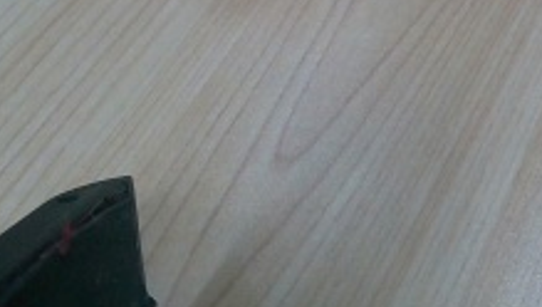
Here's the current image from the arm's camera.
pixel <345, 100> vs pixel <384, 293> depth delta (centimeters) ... 2.5
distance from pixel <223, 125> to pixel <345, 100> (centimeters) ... 2.9
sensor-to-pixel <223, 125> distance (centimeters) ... 12.9
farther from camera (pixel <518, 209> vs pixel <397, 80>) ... pixel <397, 80>
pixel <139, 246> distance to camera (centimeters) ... 9.3
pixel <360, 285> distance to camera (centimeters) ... 10.3
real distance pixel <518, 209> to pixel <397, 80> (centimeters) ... 4.1
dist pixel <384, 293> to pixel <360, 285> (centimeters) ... 0.5
